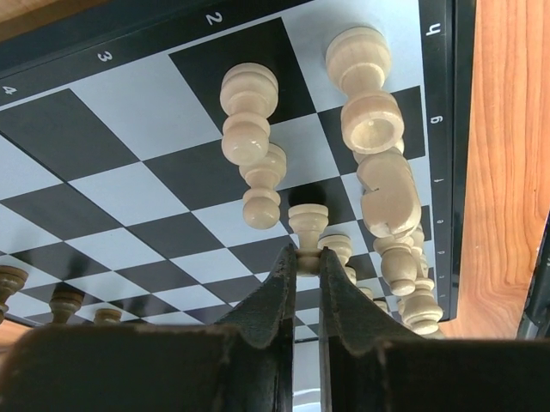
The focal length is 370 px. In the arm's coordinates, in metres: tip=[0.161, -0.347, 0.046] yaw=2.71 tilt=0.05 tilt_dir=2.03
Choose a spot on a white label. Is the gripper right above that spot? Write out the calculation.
White label: at (214, 17)
Where the gripper would land: (308, 216)
Offset right in the image: about -0.024 m
Offset up in the image: about 0.086 m
Image right, in the arm's axes = (cos(yaw), sin(yaw)) = (cos(2.71), sin(2.71)) = (-0.908, 0.418)
Image up, in the arm's axes = (-sin(yaw), cos(yaw)) = (-0.418, -0.908)
Move = offset right * image right + offset up * image up = -0.024 * (-0.908, 0.418) + 0.086 * (-0.418, -0.908) = (-0.014, -0.088) m
Target = tip + move = (0.161, -0.347) + (-0.014, -0.088) = (0.147, -0.435) m
Distance to move = sqrt((-0.014)^2 + (-0.088)^2) = 0.089 m
Lined up (within 0.02 m)? 0.089 >= 0.02, so no
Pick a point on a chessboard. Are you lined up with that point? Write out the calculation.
Chessboard: at (95, 186)
Where the gripper would land: (308, 216)
Offset right in the image: about -0.079 m
Offset up in the image: about 0.024 m
Image right, in the arm's axes = (cos(yaw), sin(yaw)) = (cos(2.71), sin(2.71)) = (-0.908, 0.418)
Image up, in the arm's axes = (-sin(yaw), cos(yaw)) = (-0.418, -0.908)
Move = offset right * image right + offset up * image up = -0.079 * (-0.908, 0.418) + 0.024 * (-0.418, -0.908) = (0.062, -0.055) m
Target = tip + move = (0.161, -0.347) + (0.062, -0.055) = (0.223, -0.402) m
Distance to move = sqrt(0.062^2 + (-0.055)^2) = 0.083 m
Lined up (within 0.02 m)? 0.083 >= 0.02, so no
